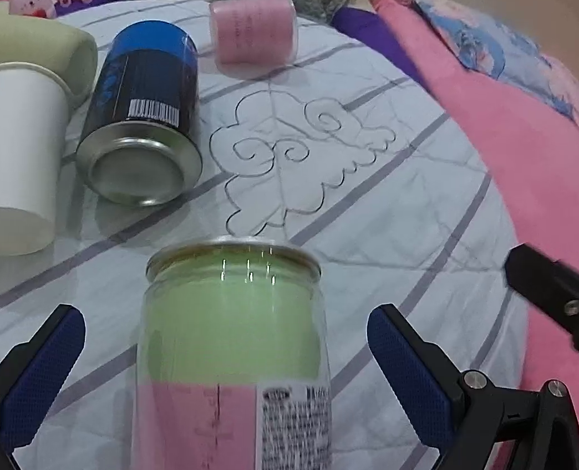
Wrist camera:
Depth ordering question: point (163, 461) in front of point (158, 318) relative to the camera?
Yes
Compute the depth of point (331, 289) in camera coordinates. Report lengths in mm.
About 174 mm
point (295, 403) vs point (516, 162), which is further away
Point (516, 162)
Okay, how far behind point (432, 128) does point (447, 14) sit in mm?
About 544 mm
